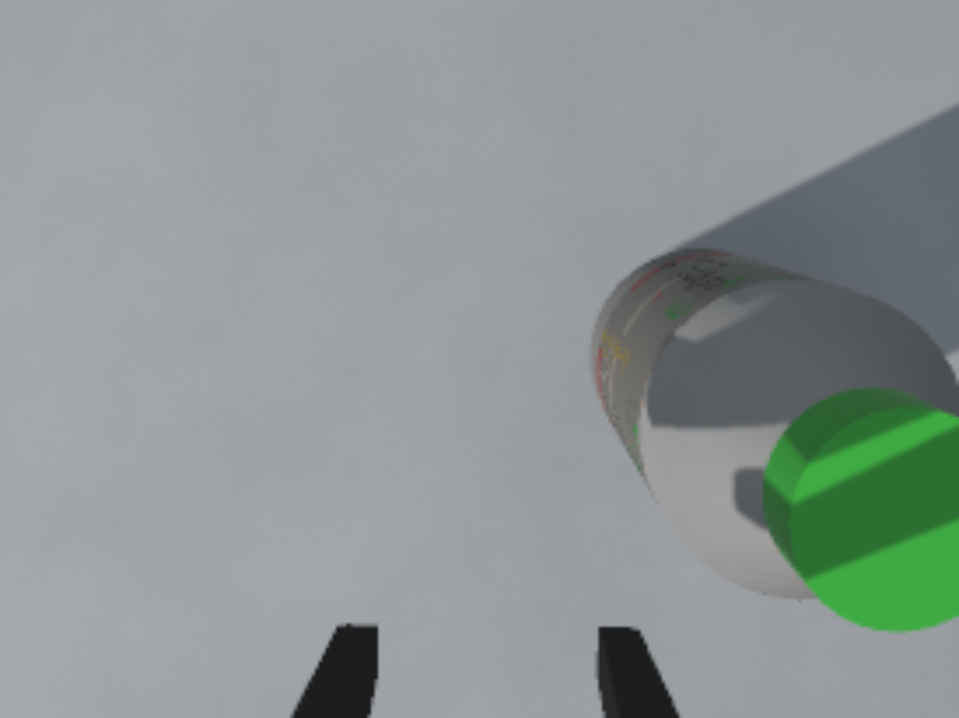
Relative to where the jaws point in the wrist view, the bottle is 2.3 cm up.
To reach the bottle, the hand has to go right.
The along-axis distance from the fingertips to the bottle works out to 1.4 cm.
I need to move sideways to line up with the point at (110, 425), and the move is 9.2 cm to the left.
